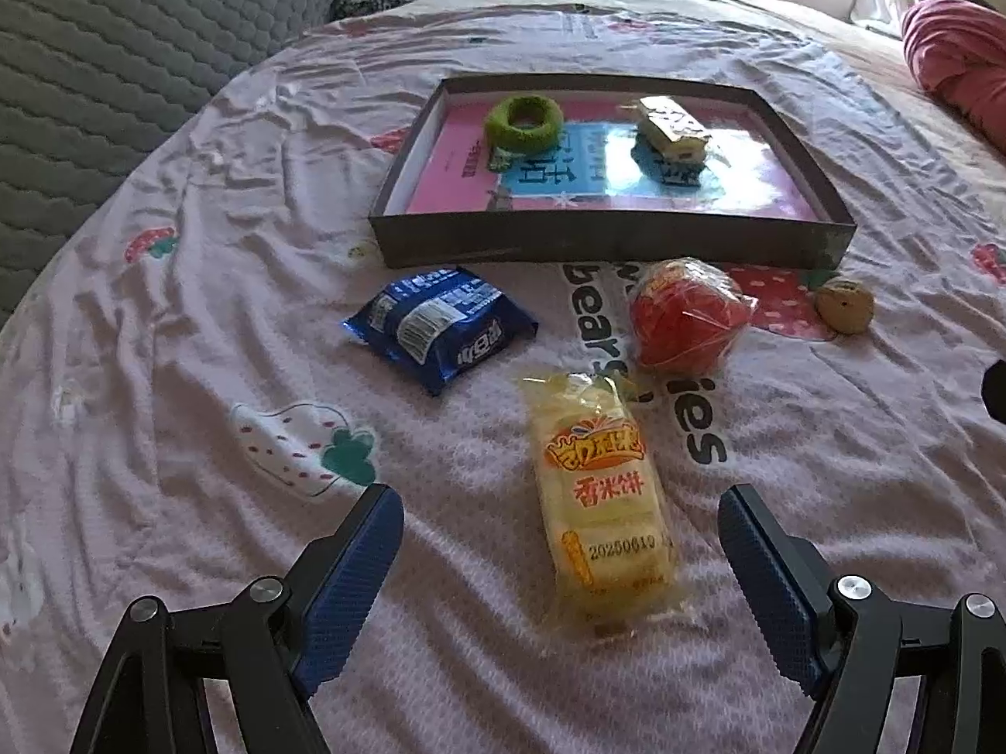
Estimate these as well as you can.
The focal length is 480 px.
(1) Would a left-to-right scan of this photo reach the red wrapped ball before the blue biscuit packet at [440, 327]?
Solution: no
(2) After exchanging the positions of the yellow wrapped cake and the red wrapped ball, would the camera see the red wrapped ball as the nearer of the two?
Solution: no
(3) In photo terms, if a rope tied to the red wrapped ball is pulled leftwards, does the red wrapped ball move toward the centre or away from the centre?
Solution: toward the centre
(4) Which way would a fan aimed from the blue biscuit packet at [440, 327] at the yellow wrapped cake push the air, left or right as seen by the camera?
Solution: right
(5) Would the yellow wrapped cake need a longer hook than the blue biscuit packet at [440, 327] to pull it in to the camera?
Solution: yes
